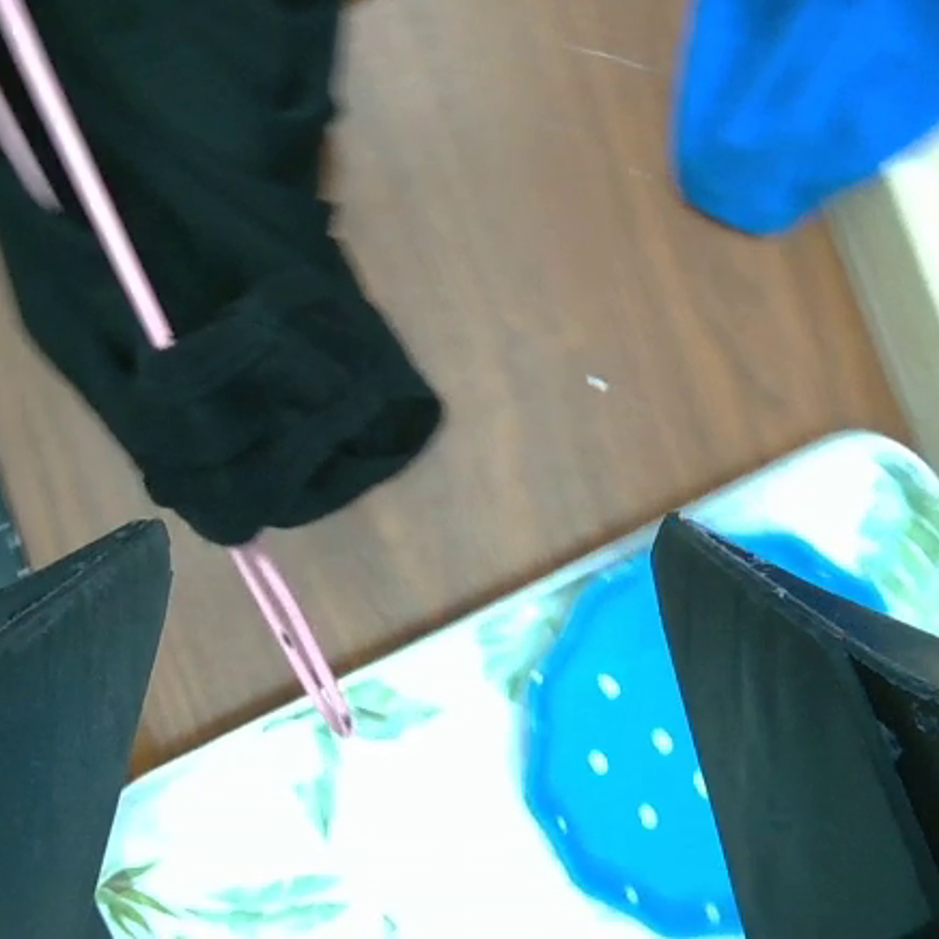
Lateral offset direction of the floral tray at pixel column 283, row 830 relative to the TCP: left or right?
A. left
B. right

A

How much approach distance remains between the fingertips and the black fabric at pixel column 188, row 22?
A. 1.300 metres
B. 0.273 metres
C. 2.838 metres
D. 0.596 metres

B

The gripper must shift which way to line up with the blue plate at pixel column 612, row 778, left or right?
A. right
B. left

A

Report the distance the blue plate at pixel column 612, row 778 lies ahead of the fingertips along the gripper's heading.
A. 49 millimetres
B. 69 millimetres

A

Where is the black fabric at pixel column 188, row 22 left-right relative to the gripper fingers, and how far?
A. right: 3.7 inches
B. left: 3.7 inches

B

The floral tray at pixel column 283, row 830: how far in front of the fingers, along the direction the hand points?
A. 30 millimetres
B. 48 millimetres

A

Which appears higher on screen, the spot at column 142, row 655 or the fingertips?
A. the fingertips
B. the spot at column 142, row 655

A

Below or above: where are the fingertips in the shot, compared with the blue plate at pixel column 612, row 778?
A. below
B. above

B

